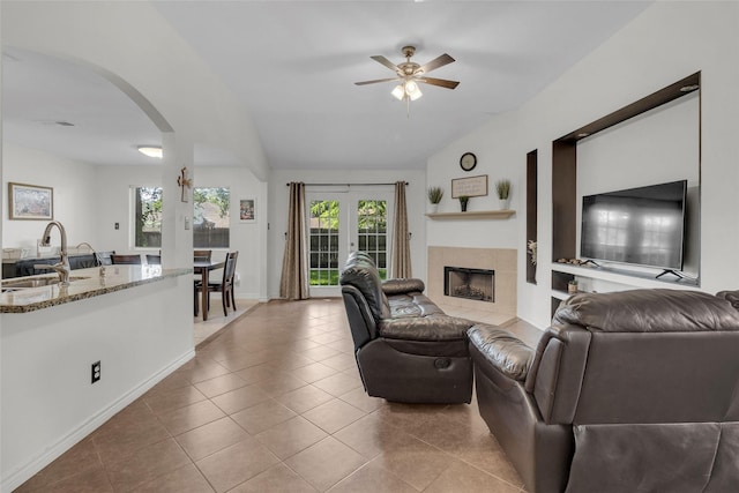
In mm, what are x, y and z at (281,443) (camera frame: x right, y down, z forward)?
(-490, 1096, 2059)

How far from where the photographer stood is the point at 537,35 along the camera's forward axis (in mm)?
3123

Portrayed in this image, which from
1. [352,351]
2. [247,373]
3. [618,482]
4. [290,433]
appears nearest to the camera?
[618,482]

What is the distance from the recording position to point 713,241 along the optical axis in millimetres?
2234

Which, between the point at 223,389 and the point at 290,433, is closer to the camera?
the point at 290,433

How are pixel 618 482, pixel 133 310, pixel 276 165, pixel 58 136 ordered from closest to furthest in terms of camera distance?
pixel 618 482, pixel 133 310, pixel 58 136, pixel 276 165

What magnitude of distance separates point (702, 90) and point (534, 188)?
89.1 inches

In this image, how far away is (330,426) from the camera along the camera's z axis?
7.39 feet

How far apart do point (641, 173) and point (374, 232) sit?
14.5 feet

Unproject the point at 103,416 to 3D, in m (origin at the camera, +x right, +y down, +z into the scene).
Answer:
(-1.64, 1.04, 2.28)

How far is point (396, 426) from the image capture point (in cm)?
224

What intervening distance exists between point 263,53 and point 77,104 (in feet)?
7.05

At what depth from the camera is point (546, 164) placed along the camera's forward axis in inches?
164

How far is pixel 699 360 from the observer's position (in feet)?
4.28

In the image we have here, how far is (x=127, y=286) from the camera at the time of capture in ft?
8.00

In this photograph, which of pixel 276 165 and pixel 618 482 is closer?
pixel 618 482

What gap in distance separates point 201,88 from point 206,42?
1.46 feet

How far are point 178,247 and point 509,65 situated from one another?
11.6 feet

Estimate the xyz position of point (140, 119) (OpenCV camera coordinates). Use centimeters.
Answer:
(-272, -151, 440)

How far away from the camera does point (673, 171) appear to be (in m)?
2.82

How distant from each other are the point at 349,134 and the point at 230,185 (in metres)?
2.60

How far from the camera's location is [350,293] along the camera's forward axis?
96.1 inches

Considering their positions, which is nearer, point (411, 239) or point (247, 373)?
point (247, 373)
